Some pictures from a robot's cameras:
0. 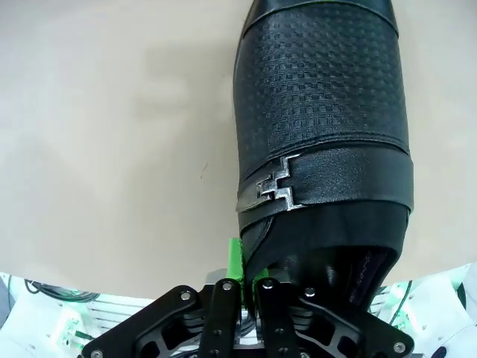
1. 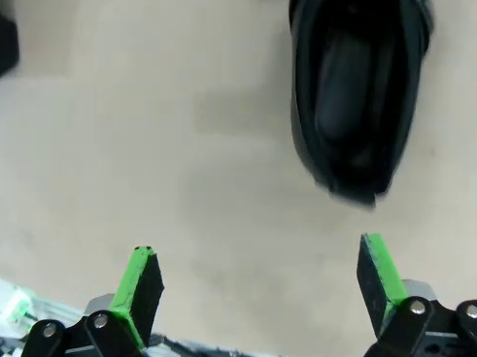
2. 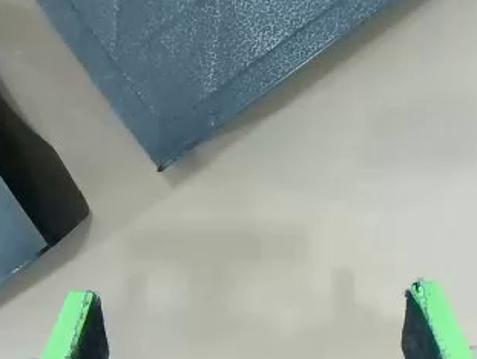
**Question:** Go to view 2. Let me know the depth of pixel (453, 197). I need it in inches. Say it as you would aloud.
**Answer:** Nine inches.

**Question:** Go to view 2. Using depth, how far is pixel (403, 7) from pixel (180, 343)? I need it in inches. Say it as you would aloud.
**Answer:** Seven inches.

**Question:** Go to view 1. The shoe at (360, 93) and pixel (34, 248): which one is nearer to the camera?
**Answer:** The shoe at (360, 93).

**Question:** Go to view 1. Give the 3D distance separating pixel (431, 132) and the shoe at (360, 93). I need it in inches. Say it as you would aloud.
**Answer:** Five inches.

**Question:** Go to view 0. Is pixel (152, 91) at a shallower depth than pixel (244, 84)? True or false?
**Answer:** False.

